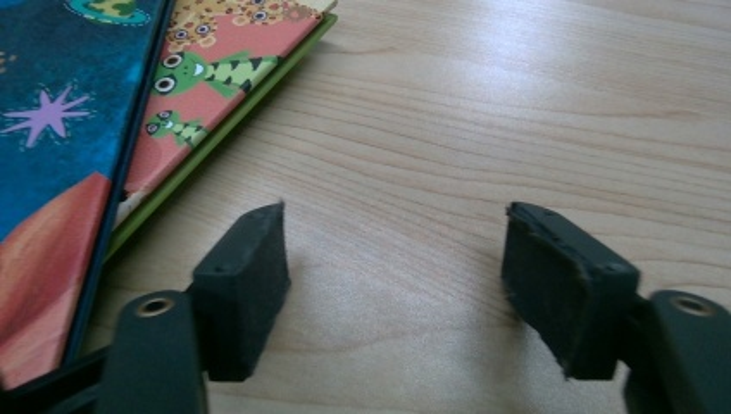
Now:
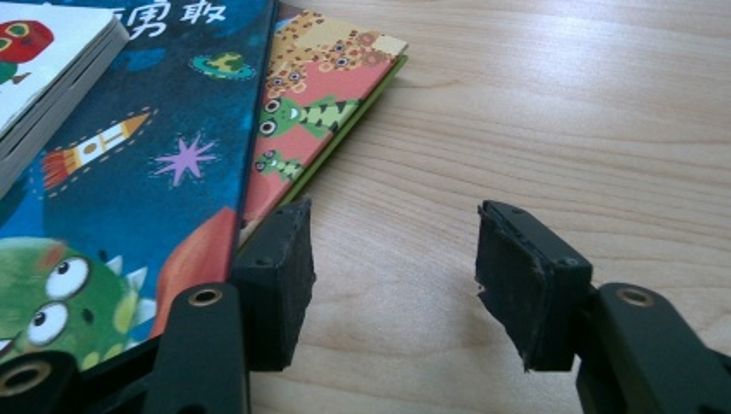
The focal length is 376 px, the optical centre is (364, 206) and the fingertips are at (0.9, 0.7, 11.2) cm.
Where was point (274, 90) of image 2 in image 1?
[177, 43]
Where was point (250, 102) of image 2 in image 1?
[141, 51]
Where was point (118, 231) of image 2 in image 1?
out of view
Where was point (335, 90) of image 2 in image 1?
[250, 46]
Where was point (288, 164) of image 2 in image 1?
[187, 127]
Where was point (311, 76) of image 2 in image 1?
[222, 30]
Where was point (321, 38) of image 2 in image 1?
out of view
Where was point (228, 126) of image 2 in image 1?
[109, 78]
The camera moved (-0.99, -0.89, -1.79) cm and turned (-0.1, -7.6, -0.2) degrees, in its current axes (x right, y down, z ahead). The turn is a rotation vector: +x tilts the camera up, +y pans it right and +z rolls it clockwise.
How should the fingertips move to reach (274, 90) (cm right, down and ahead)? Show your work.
In image 1: (177, 43)
Lens distortion: small
Without the rotation = (177, 43) rotated by (0.1, 7.6, 0.2) degrees = (236, 50)
Shift in y = 50 - 90 = -40 px
Pixels from centre = 50 - 206 = -156 px
Depth = (focal length * move down - pixels from centre * move ahead) / shift = (376 * (-0.89) - (-156) * (-1.79)) / (-40) = (-334.64 - 279.24) / (-40) = -613.88 / (-40) = 15.3 cm
Right of the camera = (x - centre x) * depth / focal length = (274 - 364) * 15.3 / 376 = -3.7 cm
Down from the camera = (y - centre y) * depth / focal length = (90 - 206) * 15.3 / 376 = -4.7 cm
From the fingertips = (right, down, depth) - fingertips = (-3.7, -4.7, 15.3) - (0.9, 0.7, 11.2) = (-4.6, -5.4, 4.1) cm
Between the fingers? no
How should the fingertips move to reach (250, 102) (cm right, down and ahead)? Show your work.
In image 1: (141, 51)
Lens distortion: small
Without the rotation = (141, 51) rotated by (0.1, 7.6, 0.2) degrees = (204, 60)
Shift in x = 204 - 250 = -46 px
Pixels from centre = 204 - 364 = -160 px
Depth = (focal length * move right - pixels from centre * move ahead) / shift = (376 * (-0.99) - (-160) * (-1.79)) / (-46) = (-372.24 - 286.4) / (-46) = -658.64 / (-46) = 14.3 cm
Right of the camera = (x - centre x) * depth / focal length = (250 - 364) * 14.3 / 376 = -4.3 cm
Down from the camera = (y - centre y) * depth / focal length = (102 - 206) * 14.3 / 376 = -4.0 cm
From the fingertips = (right, down, depth) - fingertips = (-4.3, -4.0, 14.3) - (0.9, 0.7, 11.2) = (-5.2, -4.7, 3.1) cm
Between the fingers? no
